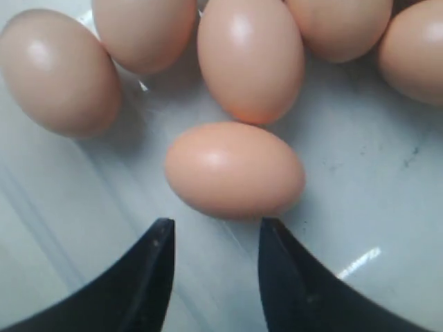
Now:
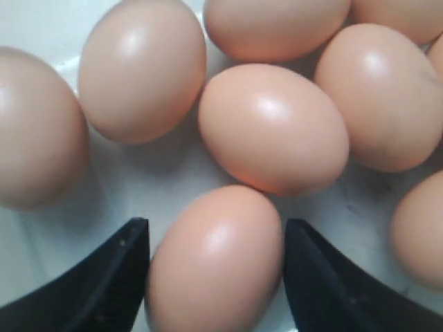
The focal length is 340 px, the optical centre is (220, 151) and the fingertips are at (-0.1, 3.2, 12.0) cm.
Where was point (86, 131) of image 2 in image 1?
[111, 65]
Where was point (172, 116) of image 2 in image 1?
[173, 45]
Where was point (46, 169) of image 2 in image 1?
[88, 99]
